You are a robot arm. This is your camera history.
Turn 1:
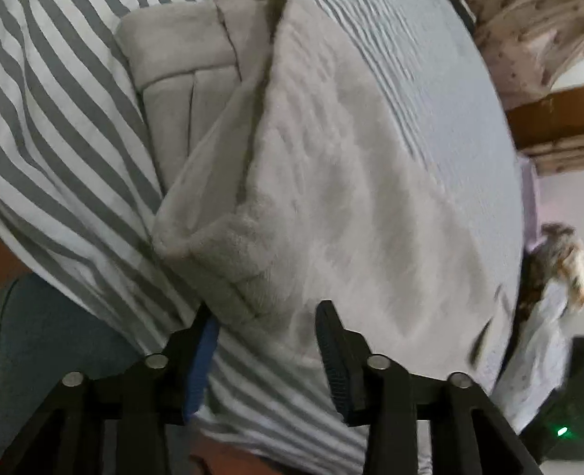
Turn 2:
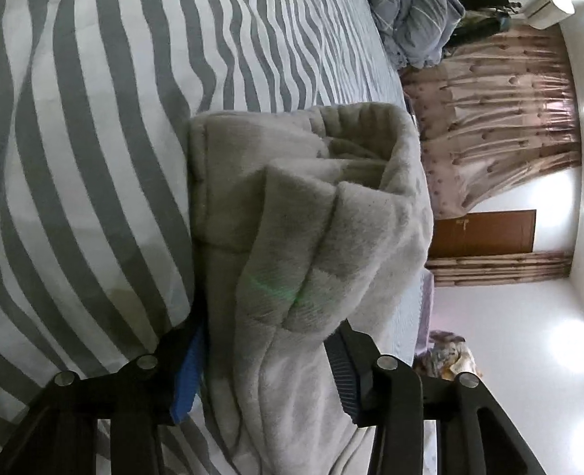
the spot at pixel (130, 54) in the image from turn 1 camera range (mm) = 115
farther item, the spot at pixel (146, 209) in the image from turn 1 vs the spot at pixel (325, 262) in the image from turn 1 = spot at pixel (325, 262) in the image from turn 1
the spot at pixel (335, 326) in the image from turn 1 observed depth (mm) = 102
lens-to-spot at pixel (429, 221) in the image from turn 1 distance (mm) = 262
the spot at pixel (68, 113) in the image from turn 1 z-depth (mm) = 103
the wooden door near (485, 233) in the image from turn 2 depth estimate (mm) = 3199
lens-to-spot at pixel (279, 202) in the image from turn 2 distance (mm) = 88
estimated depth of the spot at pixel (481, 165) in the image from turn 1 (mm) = 505
